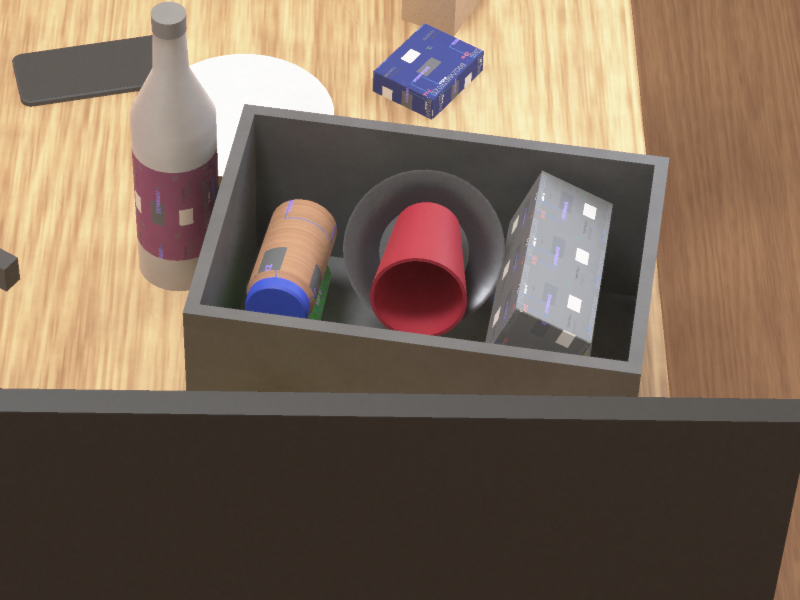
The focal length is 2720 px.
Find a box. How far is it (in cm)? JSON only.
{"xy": [551, 269], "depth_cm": 229.6}
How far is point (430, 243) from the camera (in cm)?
227.6
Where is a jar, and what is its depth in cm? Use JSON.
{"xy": [292, 260], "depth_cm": 235.1}
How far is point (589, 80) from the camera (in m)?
2.709
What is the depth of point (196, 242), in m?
2.455
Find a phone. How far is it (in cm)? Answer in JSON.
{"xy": [83, 71], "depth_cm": 268.6}
